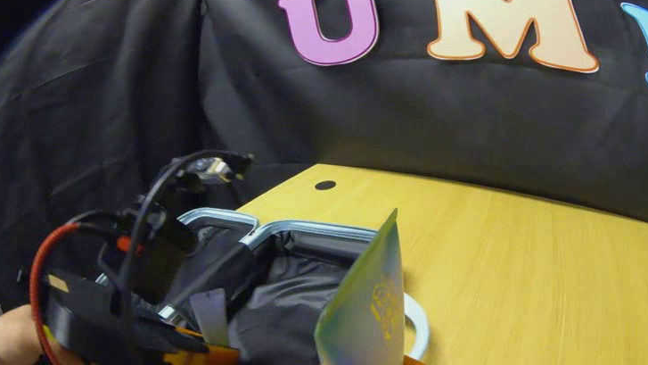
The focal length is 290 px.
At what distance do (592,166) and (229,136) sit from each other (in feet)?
3.495

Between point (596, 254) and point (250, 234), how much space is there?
2.019 feet

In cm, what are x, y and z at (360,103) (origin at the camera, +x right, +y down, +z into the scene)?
(8.5, -22.9, 70.0)

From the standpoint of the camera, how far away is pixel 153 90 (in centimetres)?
78.2

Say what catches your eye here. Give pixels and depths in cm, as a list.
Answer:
- suitcase (295, 301): 36.8 cm
- green skin care tube (363, 328): 7.2 cm
- yellow table (562, 301): 26.0 cm

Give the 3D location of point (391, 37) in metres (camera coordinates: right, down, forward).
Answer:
(0.136, -0.391, 0.573)

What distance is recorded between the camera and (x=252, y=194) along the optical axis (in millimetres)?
1049

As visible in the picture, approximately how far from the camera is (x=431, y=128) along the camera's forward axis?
0.626 meters

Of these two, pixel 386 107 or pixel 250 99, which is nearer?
pixel 386 107

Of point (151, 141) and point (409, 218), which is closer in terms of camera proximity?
point (409, 218)

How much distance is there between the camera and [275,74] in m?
0.792

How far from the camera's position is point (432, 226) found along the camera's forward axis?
1.643 feet

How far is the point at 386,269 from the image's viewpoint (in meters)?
0.089

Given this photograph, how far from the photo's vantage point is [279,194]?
761 millimetres

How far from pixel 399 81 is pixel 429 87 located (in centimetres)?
7.0

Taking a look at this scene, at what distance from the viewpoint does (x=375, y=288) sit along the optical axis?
0.082m

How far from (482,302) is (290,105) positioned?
0.747 metres

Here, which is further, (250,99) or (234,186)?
(234,186)
